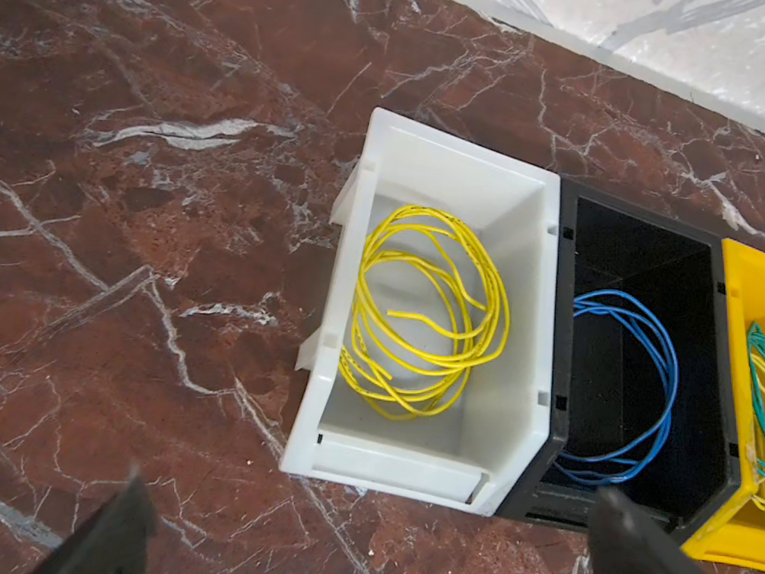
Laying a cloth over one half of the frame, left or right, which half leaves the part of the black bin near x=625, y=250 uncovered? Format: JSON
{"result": "left"}
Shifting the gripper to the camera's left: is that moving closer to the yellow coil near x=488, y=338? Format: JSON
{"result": "no"}
